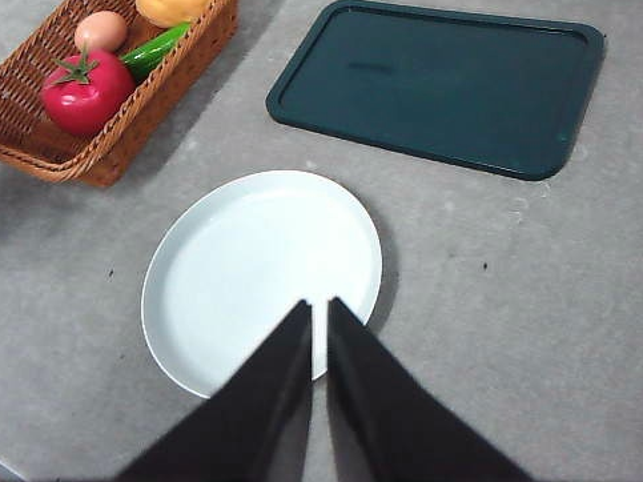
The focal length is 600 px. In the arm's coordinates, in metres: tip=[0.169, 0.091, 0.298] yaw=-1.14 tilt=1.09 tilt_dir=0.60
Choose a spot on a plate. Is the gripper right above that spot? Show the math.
Plate: pixel (260, 276)
Going straight down, the gripper lands: below the picture
Error right in the picture ≈ -0.127 m
Error up in the picture ≈ 0.176 m
Picture right, in the arm's axes = (cos(yaw), sin(yaw)) = (cos(-1.14), sin(-1.14)) = (0.418, -0.909)
Picture up, in the arm's axes = (-sin(yaw), cos(yaw)) = (0.909, 0.418)
Move = error right × picture right + error up × picture up = -0.127 × (0.418, -0.909) + 0.176 × (0.909, 0.418) = (0.107, 0.189) m
Target = tip + move = (0.169, 0.091) + (0.107, 0.189) = (0.276, 0.280) m
Length of the move = √(0.107² + 0.189²) = 0.217 m
Lined up (within 0.02 m)? 0.217 ≥ 0.02, so no
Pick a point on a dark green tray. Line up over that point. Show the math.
Dark green tray: pixel (439, 83)
Going straight down, the gripper lands: below the picture
Error right in the picture ≈ 0.030 m
Error up in the picture ≈ 0.342 m
Picture right, in the arm's axes = (cos(yaw), sin(yaw)) = (cos(-1.14), sin(-1.14)) = (0.418, -0.909)
Picture up, in the arm's axes = (-sin(yaw), cos(yaw)) = (0.909, 0.418)
Move = error right × picture right + error up × picture up = 0.030 × (0.418, -0.909) + 0.342 × (0.909, 0.418) = (0.323, 0.116) m
Target = tip + move = (0.169, 0.091) + (0.323, 0.116) = (0.492, 0.207) m
Length of the move = √(0.323² + 0.116²) = 0.343 m
Lined up before the move (within 0.02 m)? 0.343 ≥ 0.02, so no
